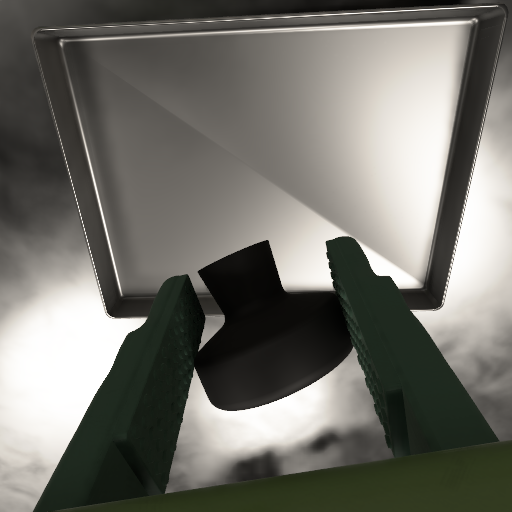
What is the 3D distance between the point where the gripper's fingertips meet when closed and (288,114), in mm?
190

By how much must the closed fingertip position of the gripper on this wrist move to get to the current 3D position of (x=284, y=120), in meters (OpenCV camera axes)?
(0.021, -0.117, 0.147)

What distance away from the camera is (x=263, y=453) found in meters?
0.480

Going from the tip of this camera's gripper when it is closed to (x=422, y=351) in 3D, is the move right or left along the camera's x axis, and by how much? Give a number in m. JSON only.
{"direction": "right", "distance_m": 0.031}

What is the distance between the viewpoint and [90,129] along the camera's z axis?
0.978ft

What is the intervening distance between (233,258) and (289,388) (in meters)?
0.043

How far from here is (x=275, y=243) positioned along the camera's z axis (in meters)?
0.341

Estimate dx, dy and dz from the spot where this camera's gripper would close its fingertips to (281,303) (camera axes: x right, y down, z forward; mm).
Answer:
(6, 10, -29)

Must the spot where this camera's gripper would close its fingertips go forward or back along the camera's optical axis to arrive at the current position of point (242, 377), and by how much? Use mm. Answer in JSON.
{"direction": "back", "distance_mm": 44}

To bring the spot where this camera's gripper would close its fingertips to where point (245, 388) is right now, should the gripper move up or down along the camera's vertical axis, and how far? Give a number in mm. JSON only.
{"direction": "down", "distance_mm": 32}

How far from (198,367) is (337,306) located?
49 mm

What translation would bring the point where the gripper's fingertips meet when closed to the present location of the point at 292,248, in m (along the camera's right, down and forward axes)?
(0.033, -0.013, 0.197)

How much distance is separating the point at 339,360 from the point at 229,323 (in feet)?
0.123

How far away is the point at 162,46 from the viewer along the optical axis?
0.271 metres

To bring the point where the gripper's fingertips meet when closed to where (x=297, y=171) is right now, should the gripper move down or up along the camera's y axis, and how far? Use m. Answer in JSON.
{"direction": "up", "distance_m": 0.079}

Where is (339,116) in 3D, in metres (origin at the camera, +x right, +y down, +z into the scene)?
(0.068, -0.114, 0.291)

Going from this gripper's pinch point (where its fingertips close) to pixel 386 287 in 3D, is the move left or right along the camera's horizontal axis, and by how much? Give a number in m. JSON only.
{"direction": "right", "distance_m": 0.032}

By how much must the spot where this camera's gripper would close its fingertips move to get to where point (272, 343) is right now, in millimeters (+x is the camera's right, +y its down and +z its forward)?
(2, 19, -46)

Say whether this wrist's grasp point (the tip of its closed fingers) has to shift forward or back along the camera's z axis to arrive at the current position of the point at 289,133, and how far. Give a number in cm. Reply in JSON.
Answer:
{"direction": "forward", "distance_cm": 15.1}

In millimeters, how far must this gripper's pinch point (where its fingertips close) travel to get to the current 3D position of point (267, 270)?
26
